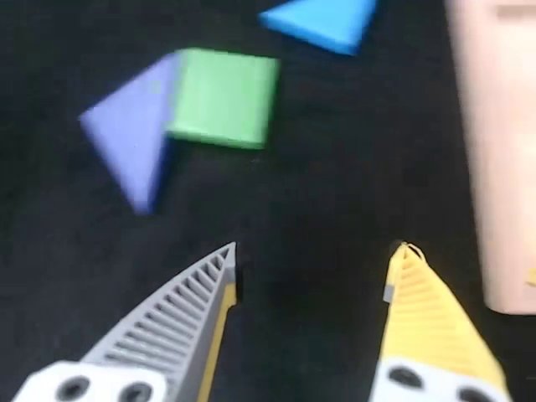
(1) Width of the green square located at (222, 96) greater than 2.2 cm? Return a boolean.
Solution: true
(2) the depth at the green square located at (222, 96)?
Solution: I'd say 15.2 cm.
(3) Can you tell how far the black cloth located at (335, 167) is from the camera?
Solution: About 15.5 cm.
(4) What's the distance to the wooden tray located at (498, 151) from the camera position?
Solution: Close to 14.8 cm.
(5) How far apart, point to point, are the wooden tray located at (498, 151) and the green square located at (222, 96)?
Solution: That's roughly 11.0 cm.
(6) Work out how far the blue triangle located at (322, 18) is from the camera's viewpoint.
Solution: About 15.5 cm.
